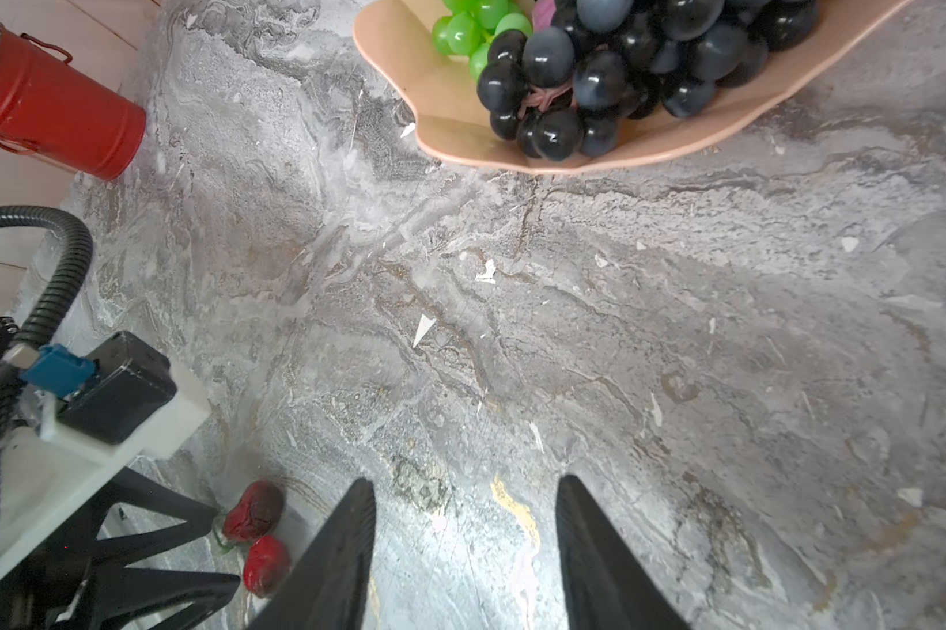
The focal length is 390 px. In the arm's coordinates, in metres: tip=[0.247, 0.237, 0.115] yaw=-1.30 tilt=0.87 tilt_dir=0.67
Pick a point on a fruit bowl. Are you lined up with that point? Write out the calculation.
Fruit bowl: pixel (432, 81)
Going straight down, the gripper lands at: (550, 455)
Offset right in the image ≈ -0.040 m
Offset up in the image ≈ 0.183 m
Image right, in the arm's axes = (cos(yaw), sin(yaw)) = (cos(-1.30), sin(-1.30)) = (0.267, -0.964)
Image up, in the arm's axes = (-sin(yaw), cos(yaw)) = (0.964, 0.267)
Move = offset right × image right + offset up × image up = -0.040 × (0.267, -0.964) + 0.183 × (0.964, 0.267) = (0.166, 0.087) m
Target = tip + move = (0.247, 0.237) + (0.166, 0.087) = (0.413, 0.324) m
Distance to move = √(0.166² + 0.087²) = 0.187 m
Lined up (within 0.02 m)? 0.187 ≥ 0.02, so no
